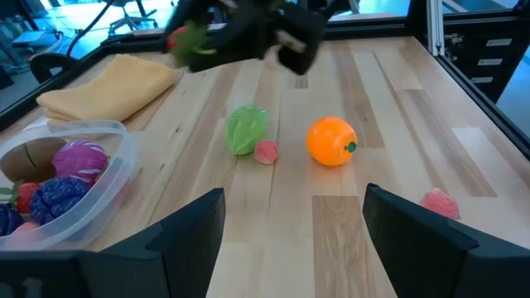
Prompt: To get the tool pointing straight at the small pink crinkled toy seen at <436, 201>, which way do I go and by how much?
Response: Right by 14.1 cm, down by 6.7 cm

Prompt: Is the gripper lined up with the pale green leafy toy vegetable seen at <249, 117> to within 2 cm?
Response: No

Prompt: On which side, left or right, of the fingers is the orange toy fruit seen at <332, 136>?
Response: Right

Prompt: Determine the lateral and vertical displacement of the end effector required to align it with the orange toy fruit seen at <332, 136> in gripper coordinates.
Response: Right by 5.8 cm, down by 2.7 cm

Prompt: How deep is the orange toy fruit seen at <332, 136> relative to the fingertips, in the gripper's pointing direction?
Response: Roughly 17.9 cm

